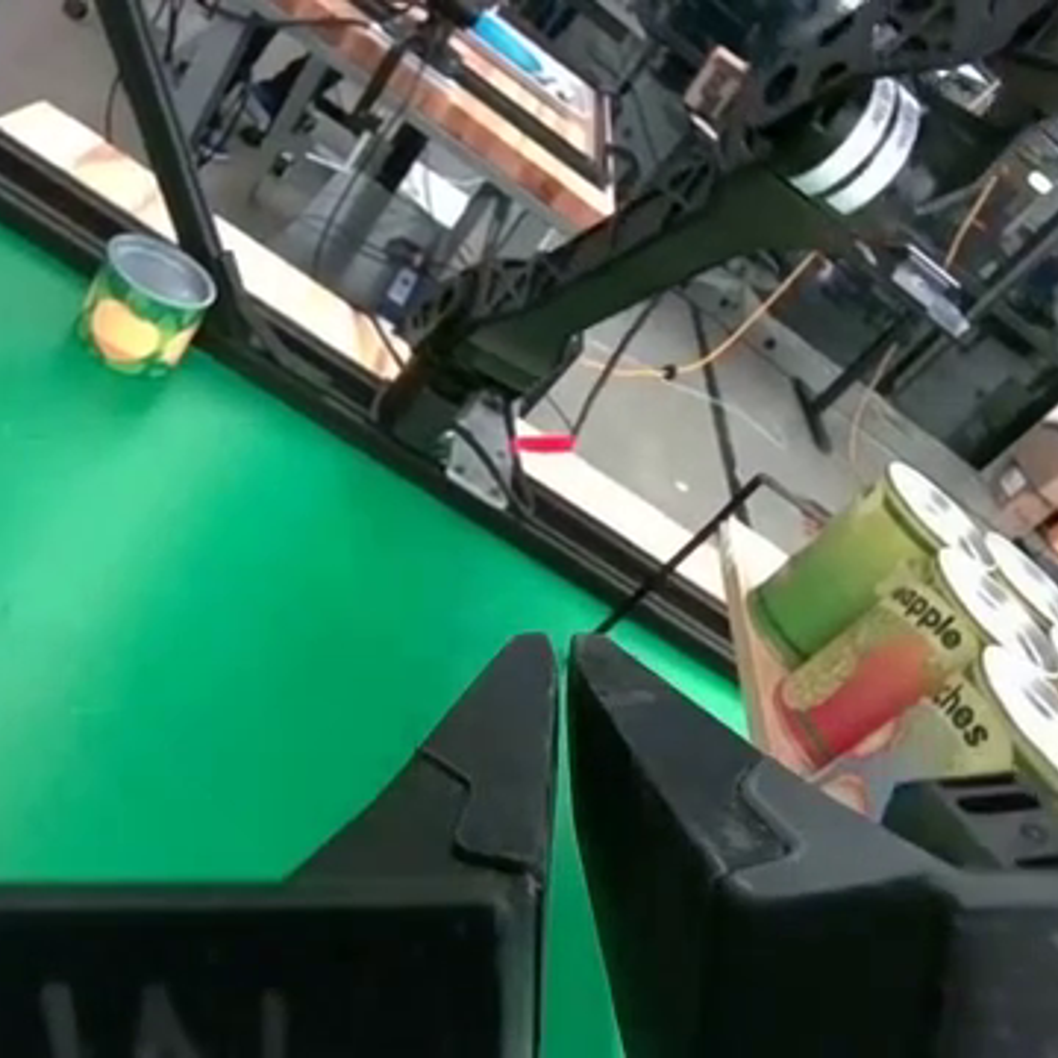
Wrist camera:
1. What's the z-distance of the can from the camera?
Approx. 21.3 inches.
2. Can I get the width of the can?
Approx. 2.5 inches.
